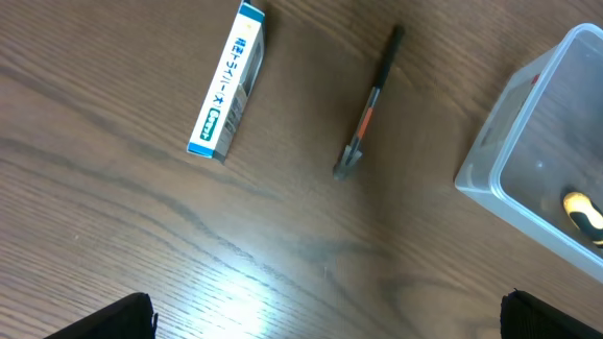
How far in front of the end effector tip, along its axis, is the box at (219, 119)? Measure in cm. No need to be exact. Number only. 21
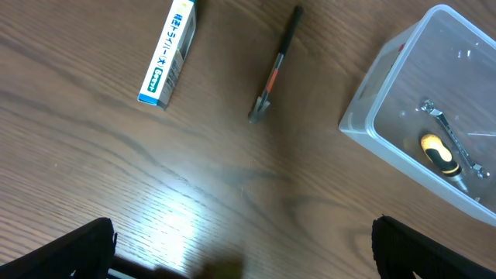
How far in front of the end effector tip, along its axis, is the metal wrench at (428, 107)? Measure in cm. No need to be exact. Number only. 32
